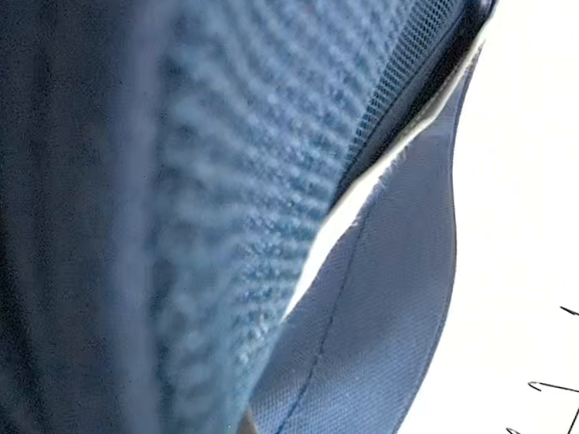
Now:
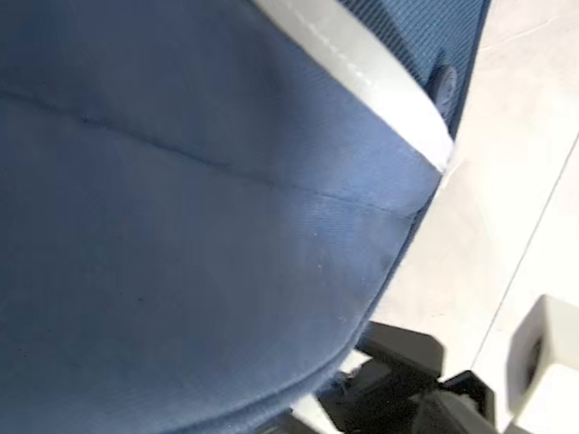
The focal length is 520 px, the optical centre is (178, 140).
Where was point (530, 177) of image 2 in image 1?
[482, 187]
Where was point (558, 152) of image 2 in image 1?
[507, 164]
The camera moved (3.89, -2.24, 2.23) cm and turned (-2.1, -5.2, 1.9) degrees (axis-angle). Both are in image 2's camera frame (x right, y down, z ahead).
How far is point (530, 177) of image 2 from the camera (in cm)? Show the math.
In image 1: (482, 187)
Lens distortion: small
Without the rotation = (482, 187) rotated by (2.1, 5.2, -1.9) degrees = (549, 159)
Parallax in x = 549 - 530 = 19 px
Pixels from centre = 549 - 178 = 371 px
Depth = (focal length × move right - pixels from centre × move ahead) / parallax = (520 × 3.89 - 371 × 2.23) / 19 = (2022.8 - 827.33) / 19 = 1195.47 / 19 = 62.9 cm
